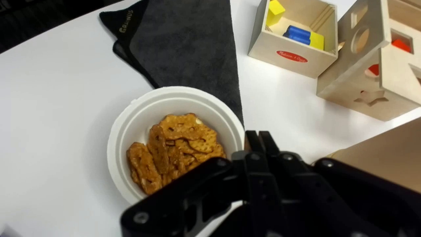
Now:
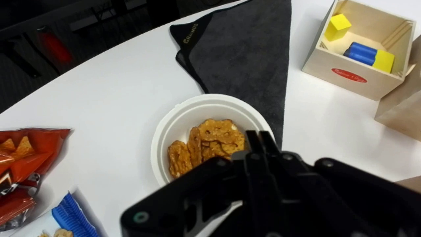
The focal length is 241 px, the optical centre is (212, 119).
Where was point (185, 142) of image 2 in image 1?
[144, 143]
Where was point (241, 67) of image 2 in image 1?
[190, 55]
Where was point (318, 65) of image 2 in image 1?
[264, 49]
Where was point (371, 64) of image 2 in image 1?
[309, 45]
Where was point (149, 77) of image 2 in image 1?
[84, 74]
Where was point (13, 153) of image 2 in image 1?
out of view
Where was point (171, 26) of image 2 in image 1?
[101, 13]
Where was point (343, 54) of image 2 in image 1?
[281, 37]
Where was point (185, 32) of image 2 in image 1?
[120, 20]
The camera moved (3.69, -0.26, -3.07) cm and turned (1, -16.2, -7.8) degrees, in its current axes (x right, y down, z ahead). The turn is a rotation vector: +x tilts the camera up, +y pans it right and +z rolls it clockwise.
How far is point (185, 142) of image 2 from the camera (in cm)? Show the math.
Match in image 1: (144, 143)
Lens distortion: small
Without the rotation = (144, 143) rotated by (-1, 16.2, 7.8) degrees = (211, 142)
Parallax in x = 211 - 185 = 26 px
Pixels from centre = 211 - 212 = -1 px
Depth = (focal length · move right - pixels from centre · move ahead) / parallax = (241 · 3.69 - (-1) · (-3.07)) / 26 = (889.29 - 3.07) / 26 = 886.22 / 26 = 34.1 cm
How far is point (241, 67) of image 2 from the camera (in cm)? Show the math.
Match in image 1: (190, 55)
Lens distortion: small
Without the rotation = (190, 55) rotated by (-1, 16.2, 7.8) degrees = (267, 61)
Parallax in x = 267 - 241 = 26 px
Pixels from centre = 267 - 212 = 55 px
Depth = (focal length · move right - pixels from centre · move ahead) / parallax = (241 · 3.69 - 55 · (-3.07)) / 26 = (889.29 - (-168.85)) / 26 = 1058.14 / 26 = 40.7 cm
